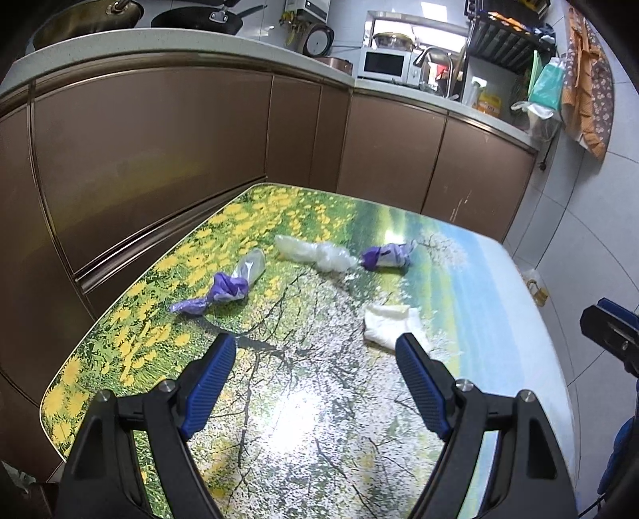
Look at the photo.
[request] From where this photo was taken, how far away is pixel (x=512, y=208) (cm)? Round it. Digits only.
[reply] 85
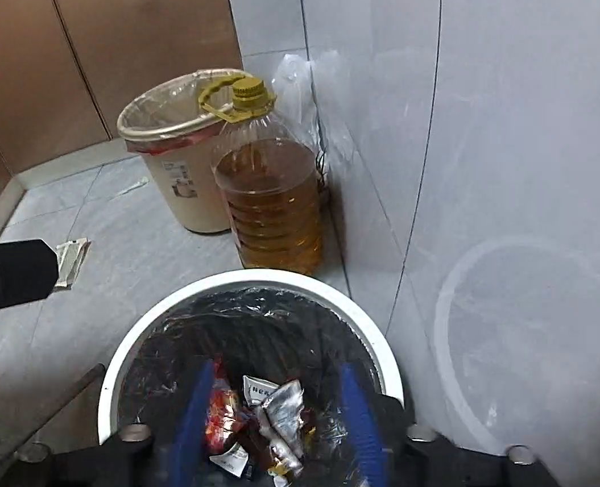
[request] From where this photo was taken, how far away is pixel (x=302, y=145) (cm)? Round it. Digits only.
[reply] 53
